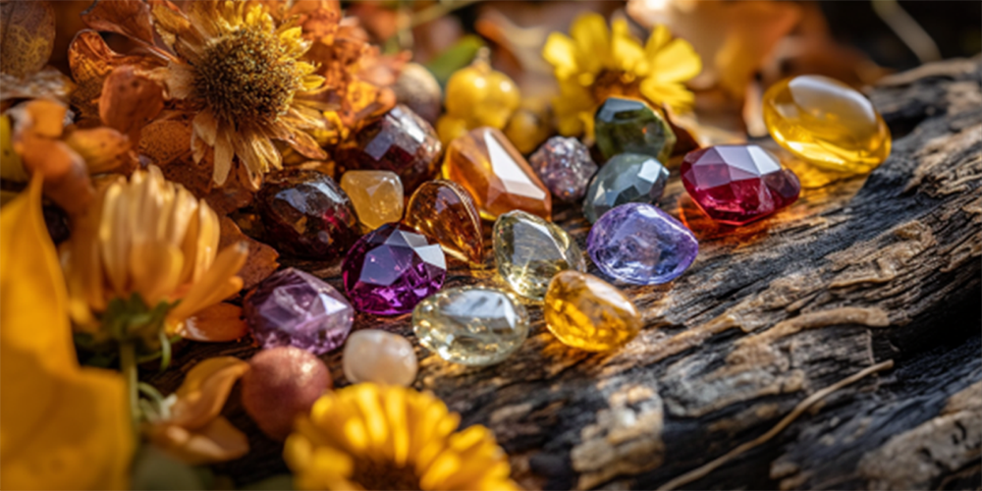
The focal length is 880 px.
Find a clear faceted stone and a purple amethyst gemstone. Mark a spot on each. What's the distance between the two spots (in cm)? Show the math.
Clear faceted stone: at (471, 325), depth: about 13.0 cm
Purple amethyst gemstone: at (641, 245), depth: about 14.4 cm
Gap in the image plane: about 3.0 cm
Depth gap = 14.4 - 13.0 = 1.4 cm
Distance = sqrt(gap in the image plane^2 + depth gap^2) = sqrt(3.0^2 + 1.4^2) = 3.3 cm
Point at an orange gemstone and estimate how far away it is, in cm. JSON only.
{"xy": [496, 175], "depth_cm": 16.2}
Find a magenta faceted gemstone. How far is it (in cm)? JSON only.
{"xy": [737, 183], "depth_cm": 15.7}
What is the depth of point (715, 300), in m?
0.148
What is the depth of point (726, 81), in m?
0.218
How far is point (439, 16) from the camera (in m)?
0.231
